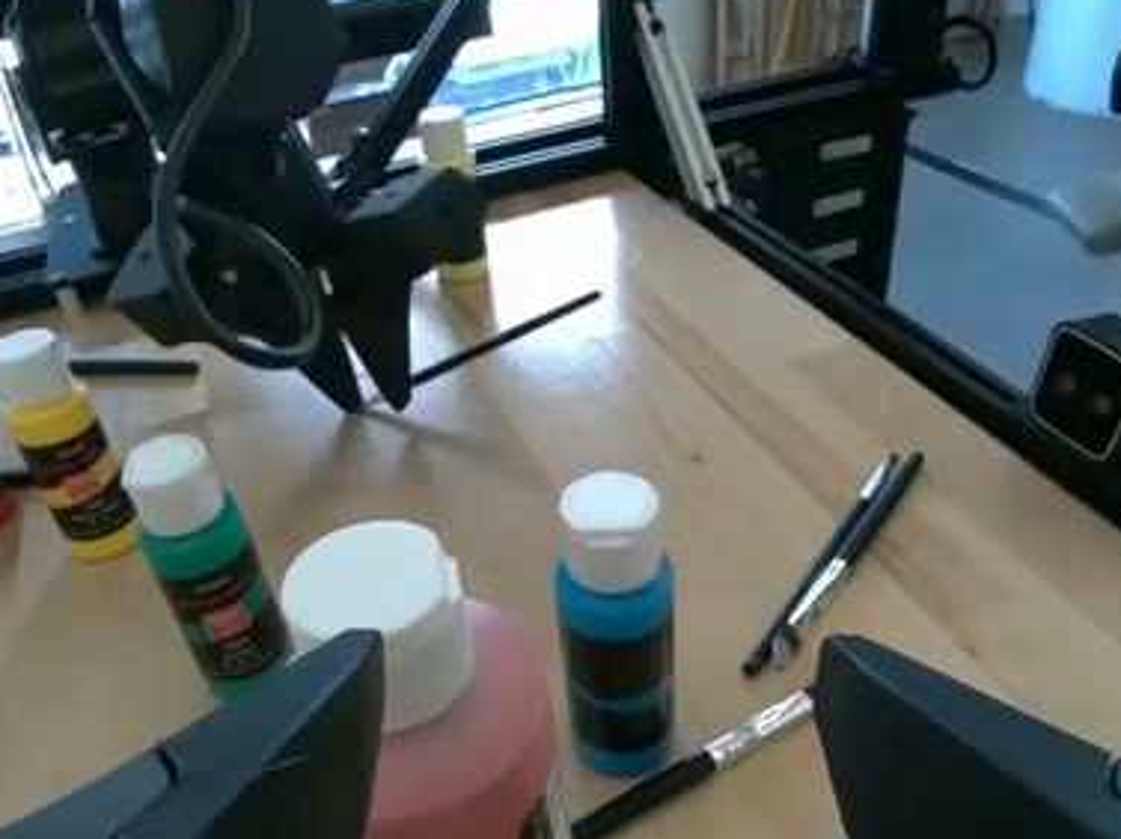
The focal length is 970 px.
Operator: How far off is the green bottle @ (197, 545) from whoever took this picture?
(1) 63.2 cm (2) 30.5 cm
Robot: 2
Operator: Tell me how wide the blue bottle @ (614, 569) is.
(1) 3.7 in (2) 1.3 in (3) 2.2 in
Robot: 2
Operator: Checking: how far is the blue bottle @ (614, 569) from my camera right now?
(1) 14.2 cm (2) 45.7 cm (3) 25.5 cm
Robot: 3
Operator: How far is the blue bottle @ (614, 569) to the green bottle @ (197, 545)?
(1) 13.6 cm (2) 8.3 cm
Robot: 1
